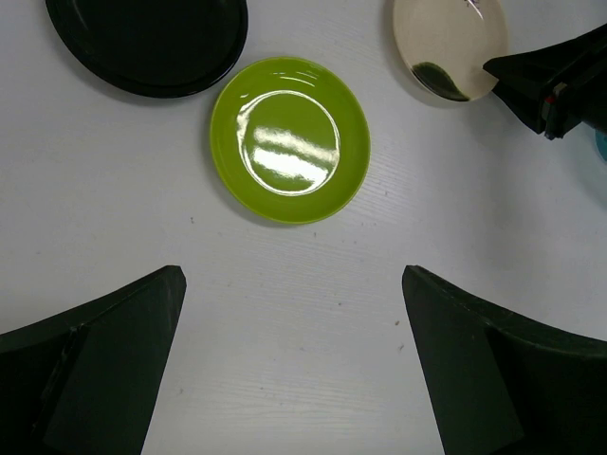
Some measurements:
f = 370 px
Which image half, right or left, should the arm drop a lid in so it shares a side with the black plate at (x=153, y=47)?
left
If the photo were mistakenly rotated 180 degrees and then flipped top-to-bottom, which side of centre would the black plate at (x=153, y=47) be on, left or right?
right
